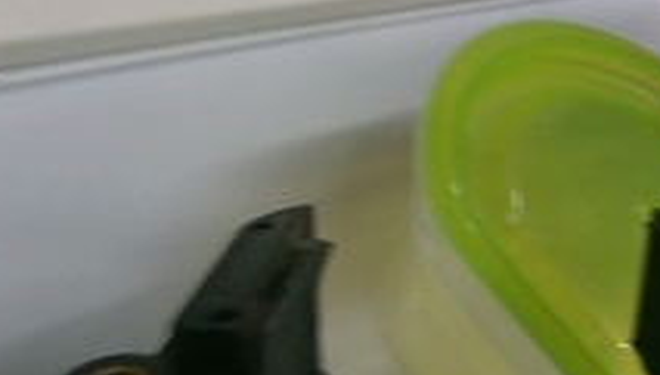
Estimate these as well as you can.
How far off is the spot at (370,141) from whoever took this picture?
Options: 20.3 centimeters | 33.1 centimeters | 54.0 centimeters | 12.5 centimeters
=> 20.3 centimeters
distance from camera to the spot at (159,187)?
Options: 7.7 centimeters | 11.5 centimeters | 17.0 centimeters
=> 17.0 centimeters
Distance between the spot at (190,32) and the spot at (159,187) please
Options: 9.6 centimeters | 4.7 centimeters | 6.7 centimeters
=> 4.7 centimeters
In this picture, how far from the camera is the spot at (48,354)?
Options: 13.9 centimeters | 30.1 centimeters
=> 13.9 centimeters
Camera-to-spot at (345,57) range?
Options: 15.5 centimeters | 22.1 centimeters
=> 22.1 centimeters
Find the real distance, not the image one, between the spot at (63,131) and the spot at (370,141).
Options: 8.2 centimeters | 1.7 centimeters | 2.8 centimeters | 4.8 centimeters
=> 8.2 centimeters
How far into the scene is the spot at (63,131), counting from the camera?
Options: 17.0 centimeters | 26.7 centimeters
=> 17.0 centimeters
